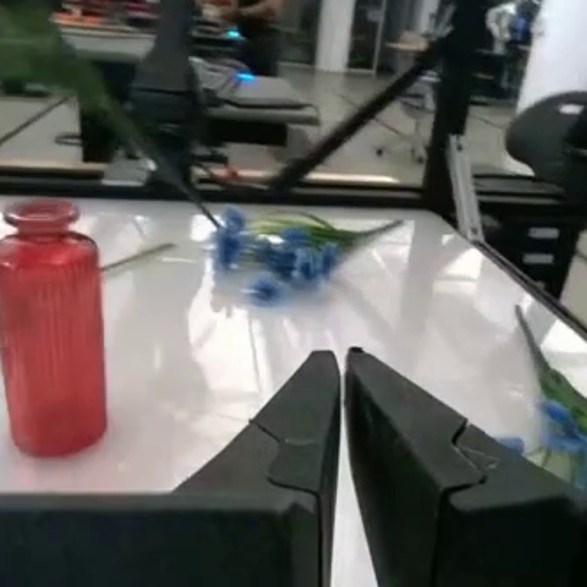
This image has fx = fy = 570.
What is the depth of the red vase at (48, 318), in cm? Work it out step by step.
True span ~ 13.7 cm
Edge pixels: (42, 199), (55, 456)
Span in the image = sqrt((55 - 42)**2 + (456 - 199)**2) = 257 px
Depth = focal length * true span / span in the image = 570 * 13.7 / 257 = 30.4 cm
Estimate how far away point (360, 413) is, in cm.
8.8
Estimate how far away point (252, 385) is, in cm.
38.8
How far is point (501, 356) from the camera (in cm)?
45.5
